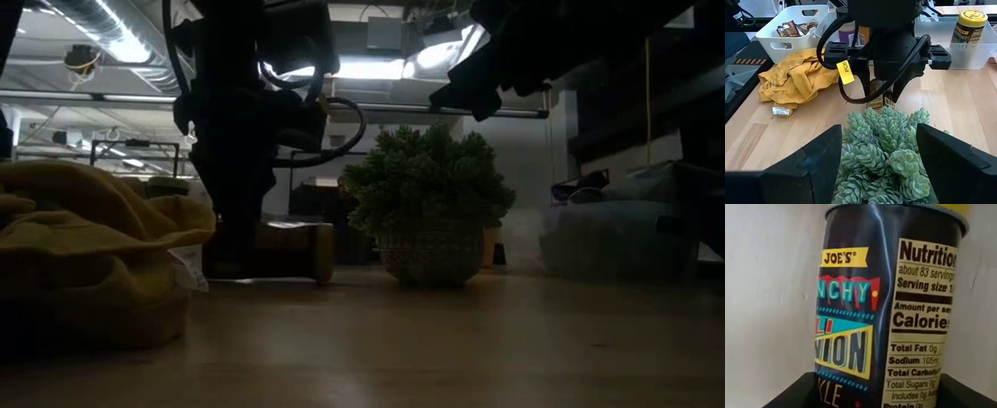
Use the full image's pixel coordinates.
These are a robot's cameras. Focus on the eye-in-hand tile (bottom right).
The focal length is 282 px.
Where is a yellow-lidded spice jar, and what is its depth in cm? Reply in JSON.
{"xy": [886, 327], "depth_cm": 7.9}
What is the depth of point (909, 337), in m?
0.08
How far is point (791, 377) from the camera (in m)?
0.12
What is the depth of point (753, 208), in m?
0.11
